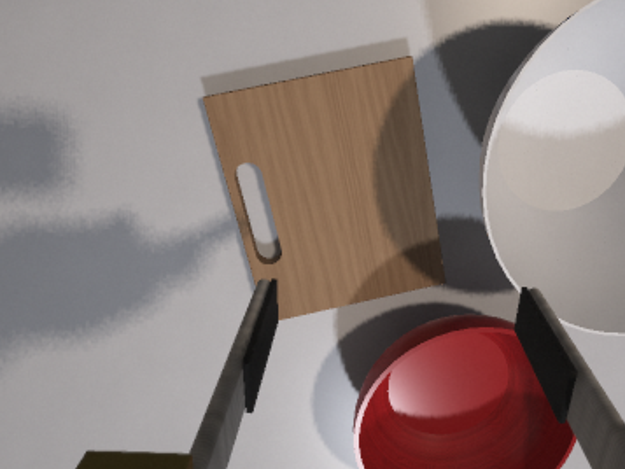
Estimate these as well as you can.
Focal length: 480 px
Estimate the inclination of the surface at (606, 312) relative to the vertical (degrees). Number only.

18

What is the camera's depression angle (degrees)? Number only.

70

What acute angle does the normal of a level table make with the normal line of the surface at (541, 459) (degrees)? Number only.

80

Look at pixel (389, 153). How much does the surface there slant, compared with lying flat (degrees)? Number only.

0

